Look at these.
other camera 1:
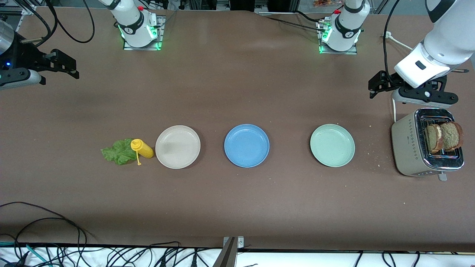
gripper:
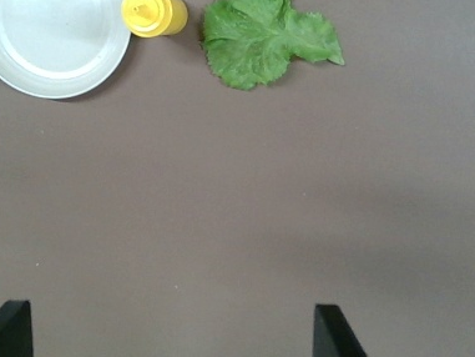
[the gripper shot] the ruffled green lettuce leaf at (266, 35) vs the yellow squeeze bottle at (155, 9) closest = yellow squeeze bottle
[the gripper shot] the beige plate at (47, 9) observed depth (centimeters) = 55.1
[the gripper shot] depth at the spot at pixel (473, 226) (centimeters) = 63.7
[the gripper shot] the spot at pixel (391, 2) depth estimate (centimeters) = 55.8
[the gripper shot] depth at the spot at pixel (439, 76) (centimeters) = 58.2
